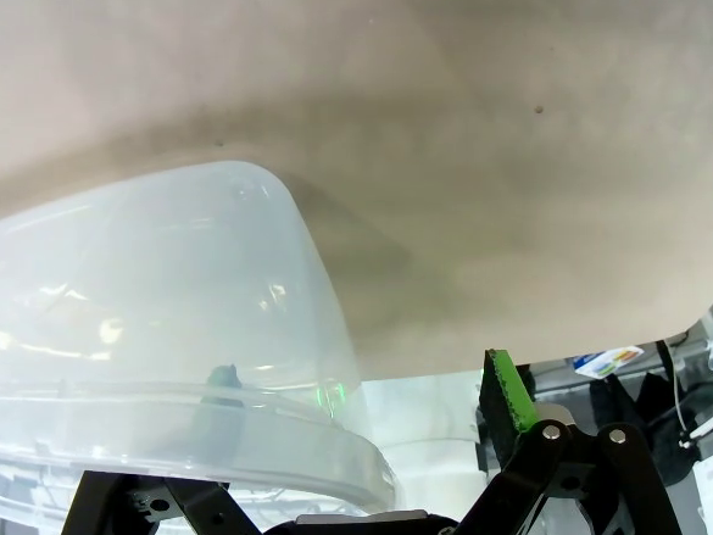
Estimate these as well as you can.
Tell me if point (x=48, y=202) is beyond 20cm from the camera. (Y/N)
N.
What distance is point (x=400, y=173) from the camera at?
Approximately 13.8cm.
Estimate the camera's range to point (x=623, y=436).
Approximately 8.5cm.
